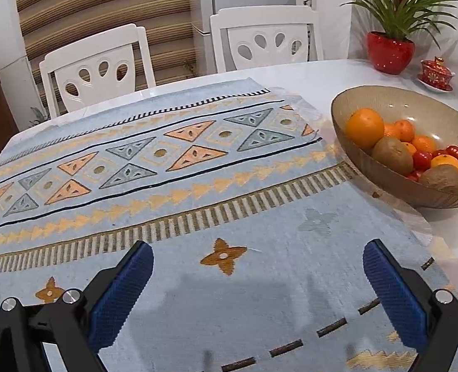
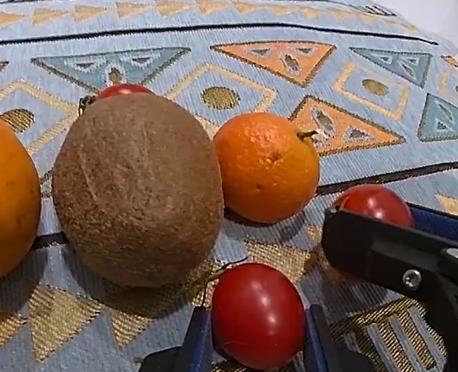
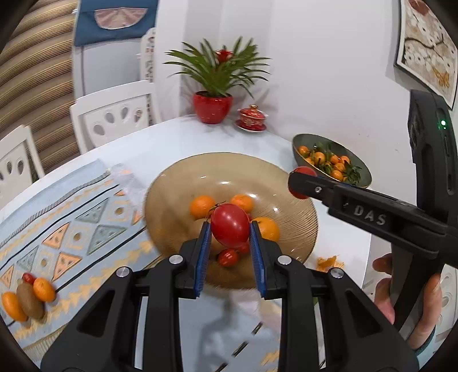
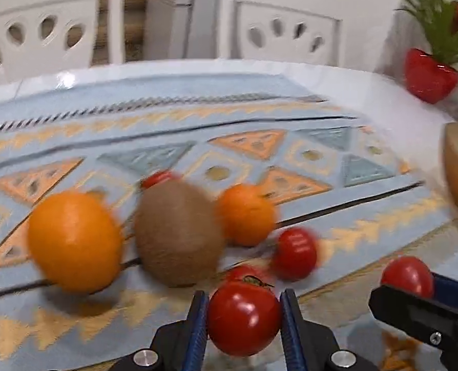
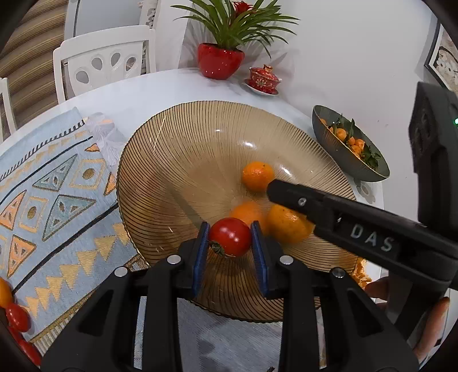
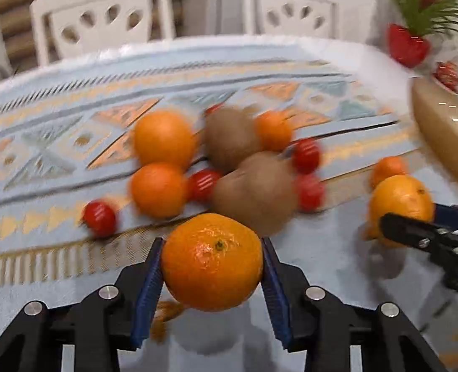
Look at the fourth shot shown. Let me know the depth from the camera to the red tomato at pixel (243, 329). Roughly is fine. 101 mm
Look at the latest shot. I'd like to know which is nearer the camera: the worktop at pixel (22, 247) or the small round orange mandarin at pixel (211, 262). The small round orange mandarin
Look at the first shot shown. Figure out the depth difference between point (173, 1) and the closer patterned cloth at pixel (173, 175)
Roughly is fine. 1058 mm
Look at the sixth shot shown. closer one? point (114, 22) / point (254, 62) Point (254, 62)
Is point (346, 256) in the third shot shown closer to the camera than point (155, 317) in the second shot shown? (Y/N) N
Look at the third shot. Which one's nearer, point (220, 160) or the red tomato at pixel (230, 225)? The red tomato at pixel (230, 225)
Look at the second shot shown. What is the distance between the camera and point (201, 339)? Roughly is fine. 100 mm
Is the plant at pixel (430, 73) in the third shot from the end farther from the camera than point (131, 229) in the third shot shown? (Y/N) Y
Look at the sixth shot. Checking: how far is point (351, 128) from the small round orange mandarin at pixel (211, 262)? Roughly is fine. 287 mm
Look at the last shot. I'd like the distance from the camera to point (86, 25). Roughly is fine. 492 mm
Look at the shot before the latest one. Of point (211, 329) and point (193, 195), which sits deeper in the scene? Point (193, 195)
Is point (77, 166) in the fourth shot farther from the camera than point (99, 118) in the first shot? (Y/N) N
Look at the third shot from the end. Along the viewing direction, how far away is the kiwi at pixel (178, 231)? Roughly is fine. 161 mm
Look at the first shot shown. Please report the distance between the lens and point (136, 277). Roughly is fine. 98 mm
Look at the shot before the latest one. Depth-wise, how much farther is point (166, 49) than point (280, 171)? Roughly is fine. 229 mm
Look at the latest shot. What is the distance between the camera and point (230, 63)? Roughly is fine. 386 mm
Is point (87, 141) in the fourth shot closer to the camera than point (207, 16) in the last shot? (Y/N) Y
